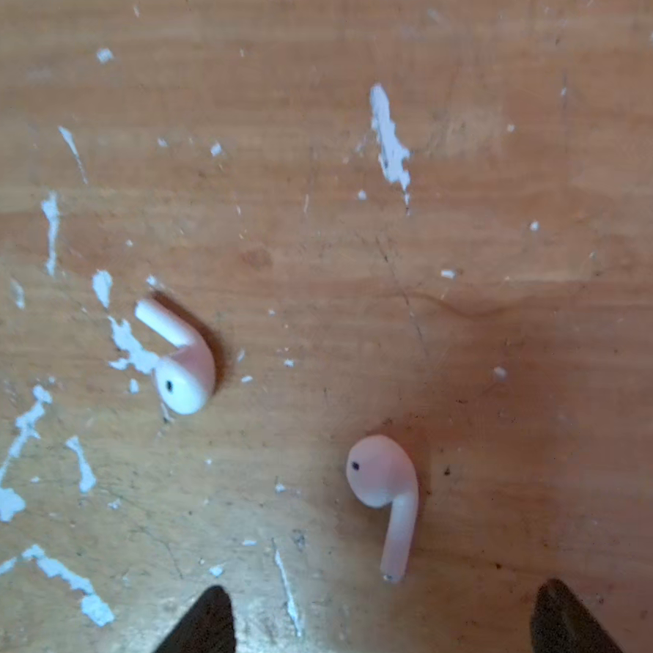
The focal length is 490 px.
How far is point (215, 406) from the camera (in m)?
0.14
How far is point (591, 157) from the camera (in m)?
0.13
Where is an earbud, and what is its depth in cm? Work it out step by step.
Location: (381, 473)
Edge pixels: (366, 437), (409, 550)
Size in the image = √((409 - 366)² + (550 - 437)²) = 121 px
Real size ≈ 2.8 cm
Depth = focal length · real size / size in the image = 490 · 2.8 / 121 = 11.3 cm
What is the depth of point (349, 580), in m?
0.13
